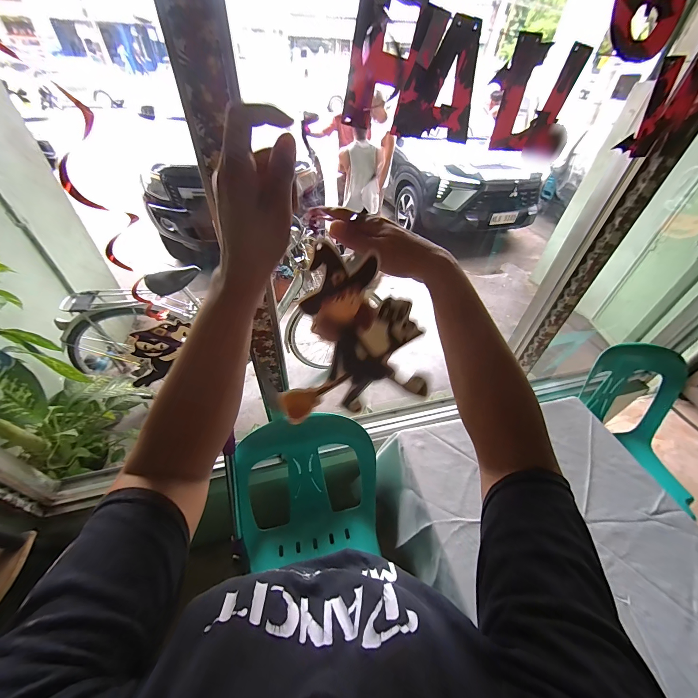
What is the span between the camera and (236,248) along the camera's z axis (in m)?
0.238

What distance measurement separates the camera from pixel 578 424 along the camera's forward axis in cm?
87.9

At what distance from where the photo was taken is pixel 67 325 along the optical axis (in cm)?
137.9

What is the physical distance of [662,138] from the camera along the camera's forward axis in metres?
0.533

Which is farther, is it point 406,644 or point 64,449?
point 64,449

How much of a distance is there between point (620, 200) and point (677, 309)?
3.091ft

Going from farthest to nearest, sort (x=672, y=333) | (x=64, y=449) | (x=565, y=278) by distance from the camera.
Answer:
(x=672, y=333), (x=64, y=449), (x=565, y=278)

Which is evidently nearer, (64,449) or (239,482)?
(239,482)

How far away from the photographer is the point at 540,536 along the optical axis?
22.0 centimetres

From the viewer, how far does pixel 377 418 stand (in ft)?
3.566

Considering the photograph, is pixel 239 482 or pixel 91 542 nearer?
pixel 91 542

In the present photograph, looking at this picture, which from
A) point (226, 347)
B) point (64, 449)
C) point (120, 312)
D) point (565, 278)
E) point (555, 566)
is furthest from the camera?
point (120, 312)

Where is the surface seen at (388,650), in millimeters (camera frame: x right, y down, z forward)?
(28, 217, 212)

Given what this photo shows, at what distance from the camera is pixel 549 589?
199mm

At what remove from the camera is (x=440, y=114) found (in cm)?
42.7

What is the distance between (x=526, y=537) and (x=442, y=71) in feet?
1.779

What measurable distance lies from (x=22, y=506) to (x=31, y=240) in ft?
4.627

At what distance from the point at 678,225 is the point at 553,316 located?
6.706 ft

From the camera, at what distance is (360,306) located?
29.2cm

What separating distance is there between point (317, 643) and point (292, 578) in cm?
5.6

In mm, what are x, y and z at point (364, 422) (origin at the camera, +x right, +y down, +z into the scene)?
(58, 270, 1089)

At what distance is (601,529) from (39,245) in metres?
2.510

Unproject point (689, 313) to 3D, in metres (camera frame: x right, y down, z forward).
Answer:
(1.319, -0.136, 1.139)
